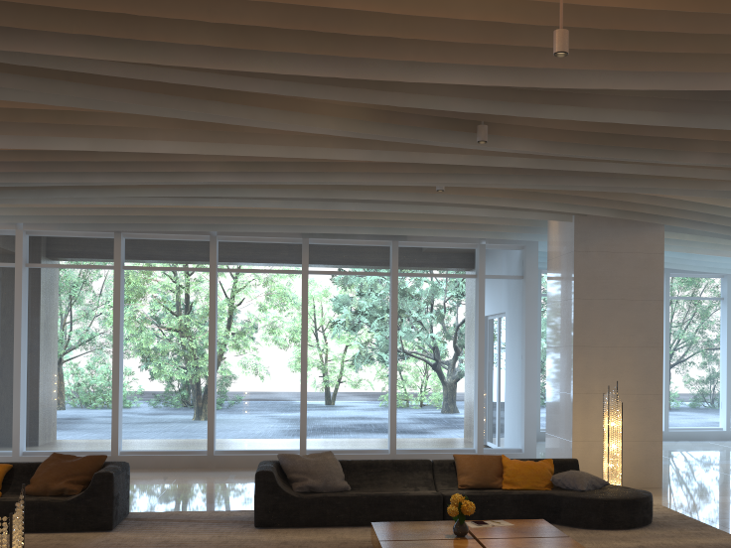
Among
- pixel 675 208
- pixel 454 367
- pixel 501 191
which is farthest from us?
pixel 454 367

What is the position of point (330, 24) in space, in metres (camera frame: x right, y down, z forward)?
(-0.20, -1.48, 5.43)

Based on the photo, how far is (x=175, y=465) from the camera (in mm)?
13198

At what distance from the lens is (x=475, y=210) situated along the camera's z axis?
1111 centimetres

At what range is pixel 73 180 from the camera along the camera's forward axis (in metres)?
9.53

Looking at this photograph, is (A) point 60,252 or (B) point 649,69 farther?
(A) point 60,252

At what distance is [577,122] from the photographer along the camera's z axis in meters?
7.50

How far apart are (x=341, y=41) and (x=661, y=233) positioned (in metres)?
7.29

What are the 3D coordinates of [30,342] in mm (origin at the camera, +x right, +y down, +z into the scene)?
(-4949, 1040, 13423)

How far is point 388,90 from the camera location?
6.29 m

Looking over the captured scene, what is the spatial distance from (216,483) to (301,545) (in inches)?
162

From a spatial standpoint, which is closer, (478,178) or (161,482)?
(478,178)

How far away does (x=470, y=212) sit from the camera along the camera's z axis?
11091 millimetres

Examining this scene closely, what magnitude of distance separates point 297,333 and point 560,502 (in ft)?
19.9

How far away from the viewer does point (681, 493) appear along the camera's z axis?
1078cm

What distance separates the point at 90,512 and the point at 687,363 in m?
13.5

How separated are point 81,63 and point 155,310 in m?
8.13

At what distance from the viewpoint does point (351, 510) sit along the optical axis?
8629 millimetres

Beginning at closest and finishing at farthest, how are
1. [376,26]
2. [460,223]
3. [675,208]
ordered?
[376,26] → [675,208] → [460,223]

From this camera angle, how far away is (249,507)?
9.85 meters

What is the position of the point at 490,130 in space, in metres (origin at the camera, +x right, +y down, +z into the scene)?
(1.04, -1.19, 7.39)

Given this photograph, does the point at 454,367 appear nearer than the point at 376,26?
No

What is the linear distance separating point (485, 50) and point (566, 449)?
7.16 metres
